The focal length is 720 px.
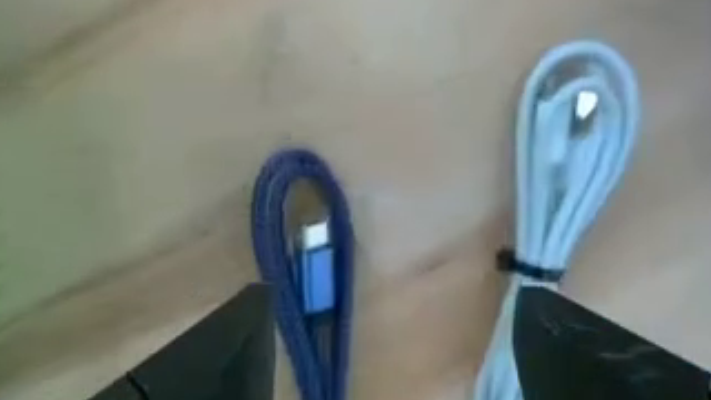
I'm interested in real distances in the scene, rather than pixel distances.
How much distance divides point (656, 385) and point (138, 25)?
0.504 ft

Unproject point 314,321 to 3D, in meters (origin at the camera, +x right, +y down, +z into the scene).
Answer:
(-0.012, 0.034, 0.206)

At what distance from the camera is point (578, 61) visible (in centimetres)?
19.9

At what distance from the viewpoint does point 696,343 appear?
0.782 feet

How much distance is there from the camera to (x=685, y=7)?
0.695ft

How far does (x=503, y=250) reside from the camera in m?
0.216

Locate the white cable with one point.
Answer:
(561, 207)

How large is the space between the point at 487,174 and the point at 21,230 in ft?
0.429

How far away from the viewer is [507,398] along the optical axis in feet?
0.686

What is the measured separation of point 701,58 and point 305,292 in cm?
13.6

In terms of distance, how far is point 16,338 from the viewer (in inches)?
7.71

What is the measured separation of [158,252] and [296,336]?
0.149ft

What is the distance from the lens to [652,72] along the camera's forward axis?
0.704 ft

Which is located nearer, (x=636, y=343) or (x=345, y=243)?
(x=636, y=343)

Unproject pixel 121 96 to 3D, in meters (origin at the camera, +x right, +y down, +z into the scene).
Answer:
(-0.062, -0.027, 0.187)

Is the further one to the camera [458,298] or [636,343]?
[458,298]

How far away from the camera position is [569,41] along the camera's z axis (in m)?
0.207
